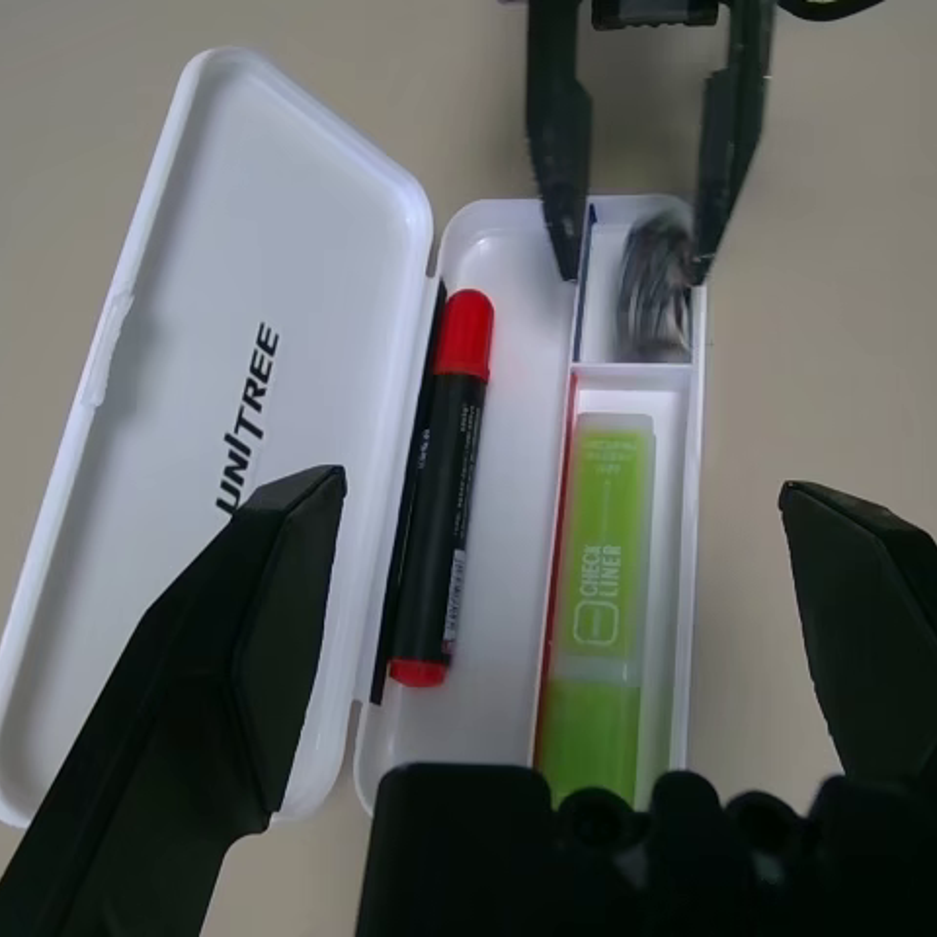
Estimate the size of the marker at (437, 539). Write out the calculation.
Physical span: about 12.5 cm
Edge pixels: (418, 685), (471, 291)
Apparent span = sqrt((471 - 418)^2 + (685 - 291)^2) = 398 px
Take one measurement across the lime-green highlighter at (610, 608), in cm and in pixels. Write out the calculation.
Physical span: about 2.5 cm
Edge pixels: (553, 605), (645, 610)
Apparent span = sqrt((645 - 553)^2 + (610 - 605)^2) = 92 px
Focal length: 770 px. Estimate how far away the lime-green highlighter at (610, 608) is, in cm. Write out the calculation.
Distance = focal length * physical span / apparent span = 770 * 2.5 / 92 = 20.9 cm
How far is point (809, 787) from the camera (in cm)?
19.5
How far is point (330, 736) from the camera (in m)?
0.210
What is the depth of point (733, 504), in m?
0.225
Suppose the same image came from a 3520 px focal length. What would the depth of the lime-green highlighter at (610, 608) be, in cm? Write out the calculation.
Distance = focal length * physical span / apparent span = 3520 * 2.5 / 92 = 95.7 cm
